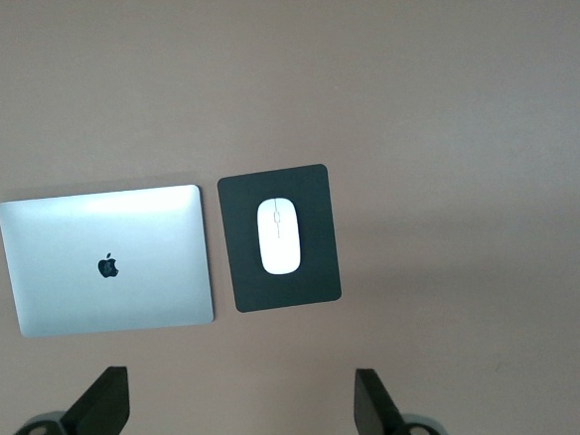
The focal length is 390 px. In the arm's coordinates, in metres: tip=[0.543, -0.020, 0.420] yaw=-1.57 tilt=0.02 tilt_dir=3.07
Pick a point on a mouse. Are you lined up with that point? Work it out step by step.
Mouse: at (278, 233)
Spot straight below the gripper: (259, 254)
Gap right in the picture: about 0.029 m
Gap up in the picture: about 0.032 m
Picture right, in the arm's axes = (cos(yaw), sin(yaw)) = (cos(-1.57), sin(-1.57)) = (0.001, -1.000)
Picture up, in the arm's axes = (-sin(yaw), cos(yaw)) = (1.000, 0.001)
Move = gap right * picture right + gap up * picture up = 0.029 * (0.001, -1.000) + 0.032 * (1.000, 0.001) = (0.032, -0.029) m
New position = tip + move = (0.543, -0.020) + (0.032, -0.029) = (0.575, -0.049) m
Length of the move = sqrt(0.032^2 + (-0.029)^2) = 0.043 m
Lined up (within 0.02 m)? 0.043 >= 0.02, so no
